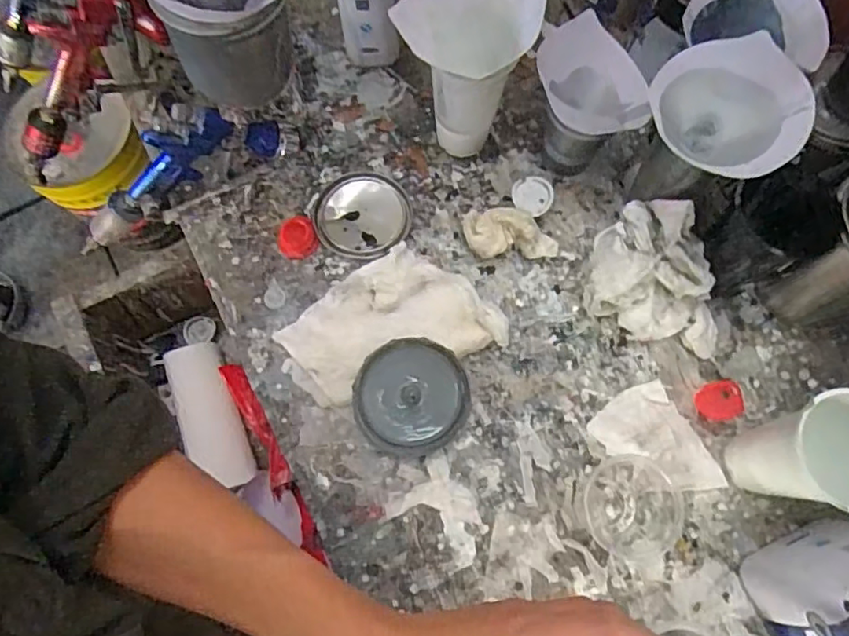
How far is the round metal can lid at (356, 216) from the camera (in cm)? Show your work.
Edge pixels: (312, 216), (412, 216)
Real size ≈ 10.4 cm
Apparent size = 412 - 312 = 100 px
Focal length ≈ 610 px
Depth = focal length × real size / apparent size = 610 × 10.4 / 100 = 63.4 cm
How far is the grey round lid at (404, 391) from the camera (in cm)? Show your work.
Edge pixels: (411, 338), (411, 457)
Real size ≈ 10.9 cm
Apparent size = 457 - 338 = 119 px
Depth = focal length × real size / apparent size = 610 × 10.9 / 119 = 55.9 cm
